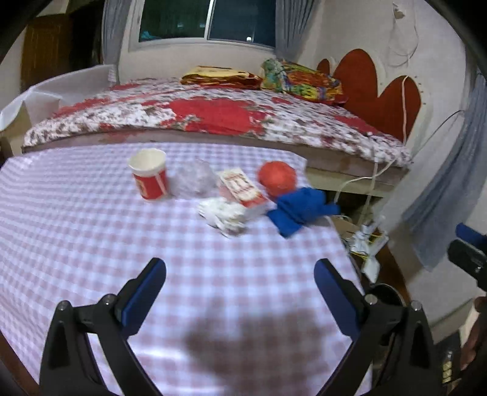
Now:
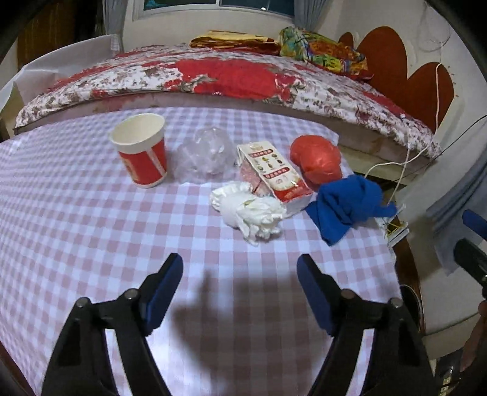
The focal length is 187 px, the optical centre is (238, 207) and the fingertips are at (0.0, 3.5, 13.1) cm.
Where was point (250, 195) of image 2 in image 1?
[223, 203]
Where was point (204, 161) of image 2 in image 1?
[193, 184]
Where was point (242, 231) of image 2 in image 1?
[219, 227]
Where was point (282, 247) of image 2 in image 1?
[248, 239]
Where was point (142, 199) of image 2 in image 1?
[149, 210]
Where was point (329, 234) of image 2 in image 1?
[284, 230]
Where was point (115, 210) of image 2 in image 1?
[128, 217]
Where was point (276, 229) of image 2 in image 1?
[241, 224]
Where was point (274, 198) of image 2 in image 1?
[240, 205]
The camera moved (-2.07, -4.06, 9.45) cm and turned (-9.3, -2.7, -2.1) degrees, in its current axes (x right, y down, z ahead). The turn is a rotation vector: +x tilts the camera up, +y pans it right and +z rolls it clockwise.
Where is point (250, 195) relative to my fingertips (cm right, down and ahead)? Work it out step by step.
Same point in image 1: (223, 203)
Lens distortion: small
Corrected for the turn = (223, 203) rotated by (9.3, 2.7, 2.1) degrees = (232, 172)
Shift in y = 172 - 195 = -23 px
Pixels from centre = 172 - 207 = -35 px
Depth = (focal length × move down - pixels from centre × move ahead) / shift = (187 × (-4.06) - (-35) × 9.45) / (-23) = (-759.22 - (-330.75)) / (-23) = -428.47 / (-23) = 18.6 cm
Right of the camera = (x - centre x) × depth / focal length = (250 - 238) × 18.6 / 187 = 1.2 cm
Down from the camera = (y - centre y) × depth / focal length = (195 - 207) × 18.6 / 187 = -1.2 cm
Offset = (right, down, depth) - fingertips = (1.2, -1.2, 18.6) - (0.0, 3.5, 13.1) = (1.2, -4.7, 5.5) cm
Between the fingers? no
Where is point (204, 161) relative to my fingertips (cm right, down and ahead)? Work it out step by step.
Same point in image 1: (193, 184)
Lens distortion: too large to triangulate
Depth by eye ≈ 21.9 cm
Right of the camera ≈ -4.1 cm
Down from the camera ≈ -5.5 cm
Offset = (right, down, depth) - fingertips = (-4.1, -5.5, 21.9) - (0.0, 3.5, 13.1) = (-4.1, -9.0, 8.8) cm
Between the fingers? no
